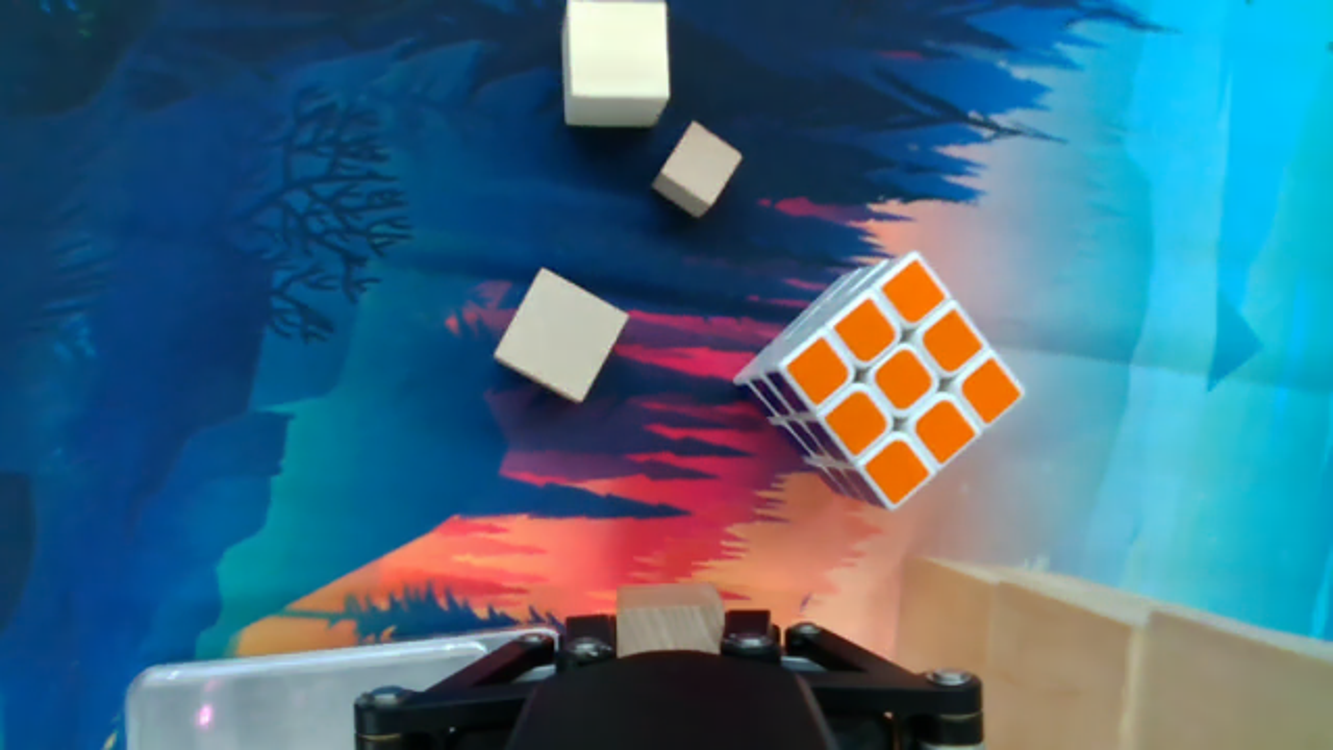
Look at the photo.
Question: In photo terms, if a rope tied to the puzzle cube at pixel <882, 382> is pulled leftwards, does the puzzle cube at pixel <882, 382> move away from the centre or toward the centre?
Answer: Toward the centre

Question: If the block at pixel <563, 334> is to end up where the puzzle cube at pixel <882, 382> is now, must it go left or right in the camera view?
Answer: Right

